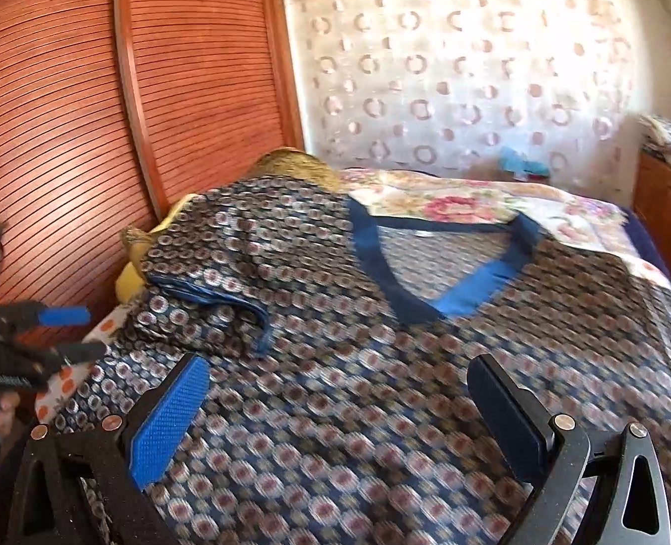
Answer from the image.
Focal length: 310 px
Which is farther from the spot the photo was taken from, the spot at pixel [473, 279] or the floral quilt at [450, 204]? The floral quilt at [450, 204]
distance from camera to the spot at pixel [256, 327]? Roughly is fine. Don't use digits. Two hundred seventy-four millimetres
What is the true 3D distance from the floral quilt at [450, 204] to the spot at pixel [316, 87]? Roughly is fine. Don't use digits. One thousand five hundred forty-nine millimetres
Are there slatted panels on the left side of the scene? Yes, reddish-brown ones
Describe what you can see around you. A patterned garment with a blue V-shaped neckline is spread out in front of you, on top of floral fabric. Black gripper fingers with blue pads show at the lower edges, and part of another gripper shows at the left. Behind are reddish-brown slatted panels and a pale curtain patterned with rings and dots.
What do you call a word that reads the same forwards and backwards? A word that reads the same in both directions is called a palindrome.
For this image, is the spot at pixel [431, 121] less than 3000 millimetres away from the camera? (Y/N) Y
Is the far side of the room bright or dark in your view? Bright, almost washed out
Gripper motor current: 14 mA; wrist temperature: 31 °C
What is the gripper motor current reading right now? The gripper motor current is 14 mA.
